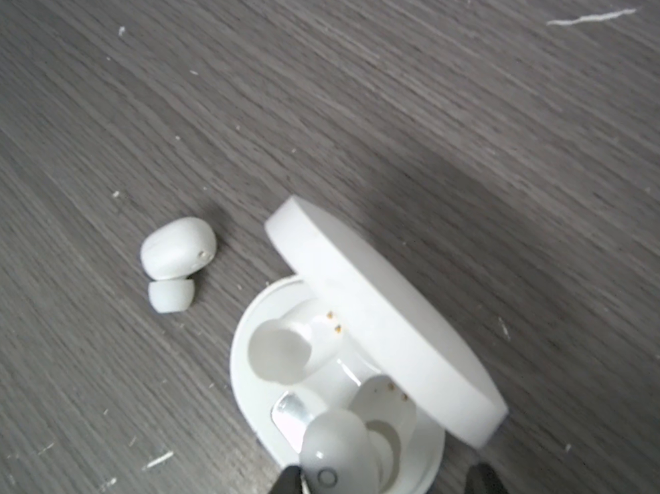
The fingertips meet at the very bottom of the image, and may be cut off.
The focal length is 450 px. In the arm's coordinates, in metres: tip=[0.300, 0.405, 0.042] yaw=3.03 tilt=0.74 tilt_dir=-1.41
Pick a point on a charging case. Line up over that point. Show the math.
Charging case: at (254, 381)
Spot straight below the gripper: (382, 488)
Error right in the image ~ -0.034 m
Error up in the image ~ 0.019 m
Image right, in the arm's axes = (cos(yaw), sin(yaw)) = (cos(3.03), sin(3.03)) = (-0.994, 0.111)
Image up, in the arm's axes = (-sin(yaw), cos(yaw)) = (-0.111, -0.994)
Move = error right * image right + error up * image up = -0.034 * (-0.994, 0.111) + 0.019 * (-0.111, -0.994) = (0.032, -0.023) m
Target = tip + move = (0.300, 0.405) + (0.032, -0.023) = (0.332, 0.382) m
Distance to move = sqrt(0.032**2 + (-0.023)**2) = 0.039 m
Lined up already (within 0.02 m)? 0.039 >= 0.02, so no
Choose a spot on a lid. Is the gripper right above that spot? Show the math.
Lid: at (379, 312)
Spot straight below the gripper: (382, 488)
Error right in the image ~ 0.006 m
Error up in the image ~ 0.032 m
Image right, in the arm's axes = (cos(yaw), sin(yaw)) = (cos(3.03), sin(3.03)) = (-0.994, 0.111)
Image up, in the arm's axes = (-sin(yaw), cos(yaw)) = (-0.111, -0.994)
Move = error right * image right + error up * image up = 0.006 * (-0.994, 0.111) + 0.032 * (-0.111, -0.994) = (-0.010, -0.031) m
Target = tip + move = (0.300, 0.405) + (-0.010, -0.031) = (0.290, 0.374) m
Distance to move = sqrt((-0.010)**2 + (-0.031)**2) = 0.033 m
Lined up (within 0.02 m)? 0.033 >= 0.02, so no
